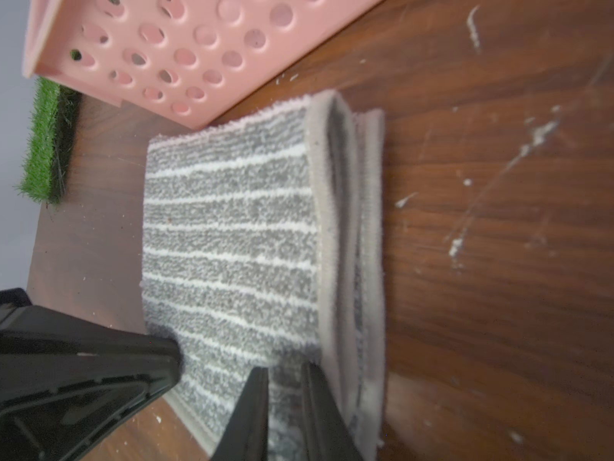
How far is it from the fingertips to the dishcloth near x=232, y=239?
[1] 9 centimetres [2] 15 centimetres [3] 5 centimetres [4] 25 centimetres
3
